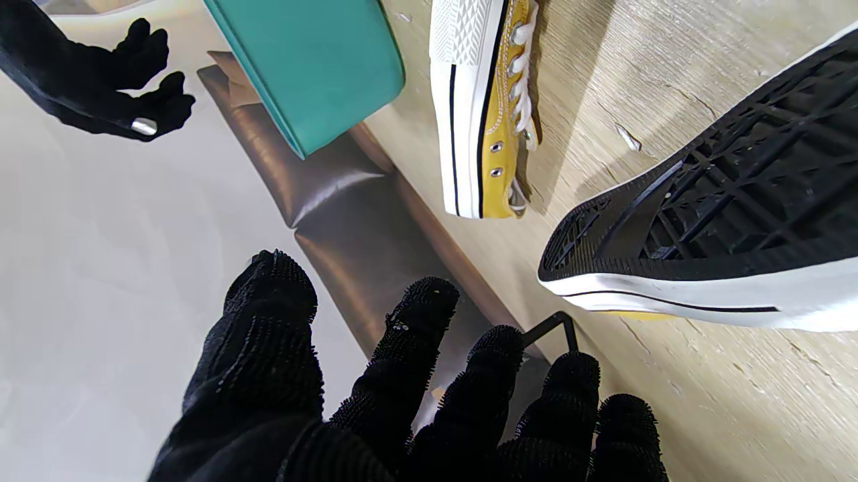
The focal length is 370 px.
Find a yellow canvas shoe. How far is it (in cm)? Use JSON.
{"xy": [480, 35], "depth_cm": 17.6}
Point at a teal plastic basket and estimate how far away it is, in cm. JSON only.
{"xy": [314, 47], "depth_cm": 35.4}
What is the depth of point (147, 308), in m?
0.587
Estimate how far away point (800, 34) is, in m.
0.117
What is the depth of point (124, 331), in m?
0.571
